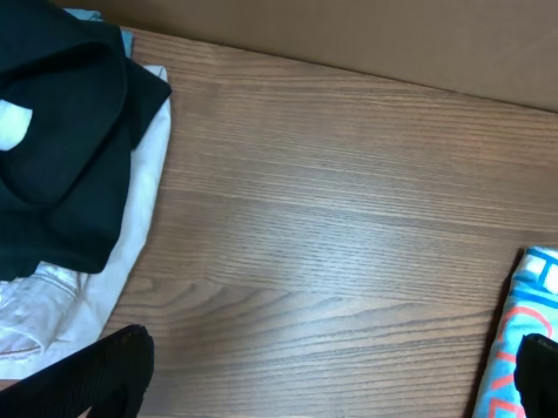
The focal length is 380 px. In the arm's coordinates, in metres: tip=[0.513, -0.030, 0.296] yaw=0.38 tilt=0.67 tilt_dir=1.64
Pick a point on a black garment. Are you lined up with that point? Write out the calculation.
Black garment: at (44, 129)
Going straight down, the gripper lands at: (266, 295)
Error right in the image ≈ -0.155 m
Error up in the image ≈ 0.111 m
Image right, in the arm's axes = (cos(yaw), sin(yaw)) = (cos(0.38), sin(0.38)) = (0.929, 0.371)
Image up, in the arm's axes = (-sin(yaw), cos(yaw)) = (-0.371, 0.929)
Move = error right · image right + error up · image up = -0.155 · (0.929, 0.371) + 0.111 · (-0.371, 0.929) = (-0.185, 0.046) m
New position = tip + move = (0.513, -0.030) + (-0.185, 0.046) = (0.328, 0.016) m
Length of the move = √((-0.185)² + 0.046²) = 0.191 m
Lined up (within 0.02 m)? 0.191 ≥ 0.02, so no
